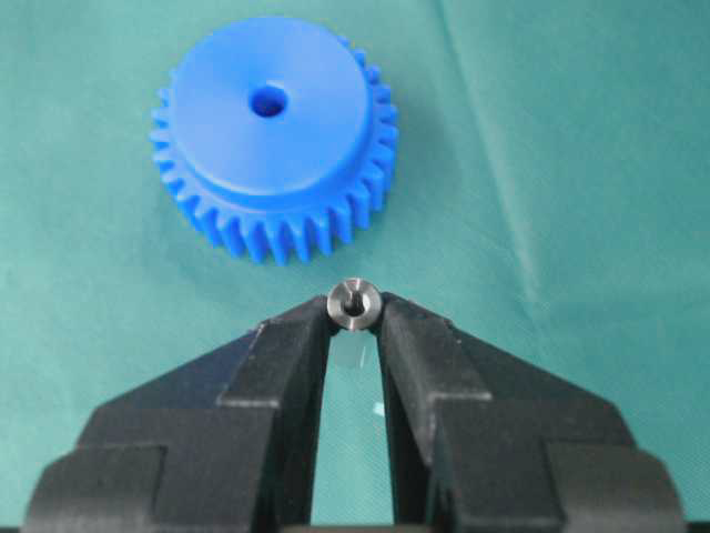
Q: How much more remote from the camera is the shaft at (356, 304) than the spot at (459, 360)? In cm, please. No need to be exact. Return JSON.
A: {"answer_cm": 5}
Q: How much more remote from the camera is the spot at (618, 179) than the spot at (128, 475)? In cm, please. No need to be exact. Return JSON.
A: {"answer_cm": 20}
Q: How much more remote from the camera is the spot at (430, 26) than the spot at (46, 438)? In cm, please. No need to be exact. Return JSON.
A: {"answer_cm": 4}
